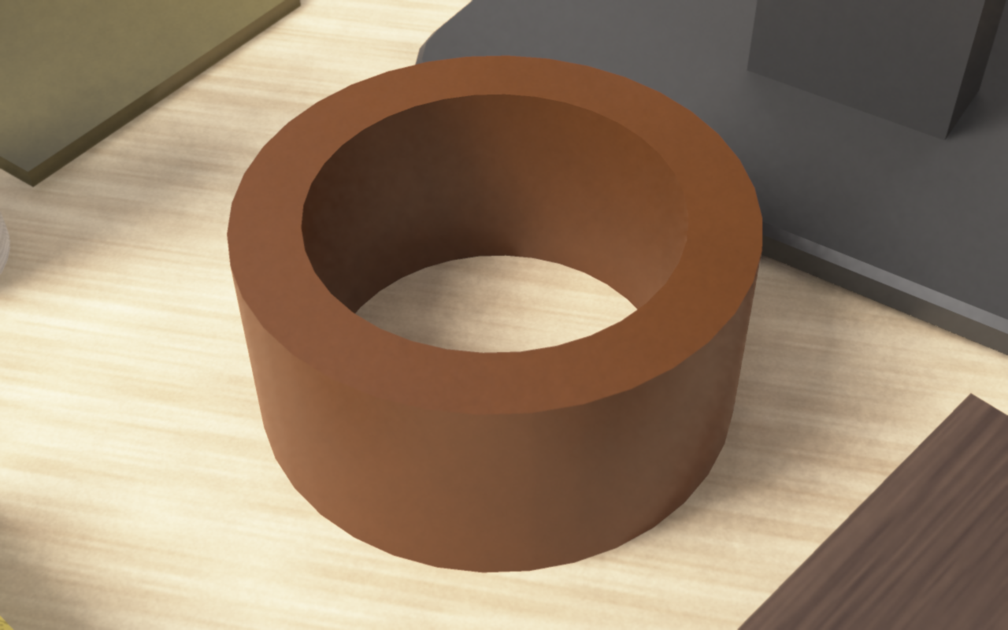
Of the two, point (832, 578) and point (477, 172), which is closest to the camera?
Point (832, 578)

What's the depth of point (540, 20) in this frame, in metres?
0.380 m

In this image, is point (655, 62) over 0.26 m away from the camera?
Yes

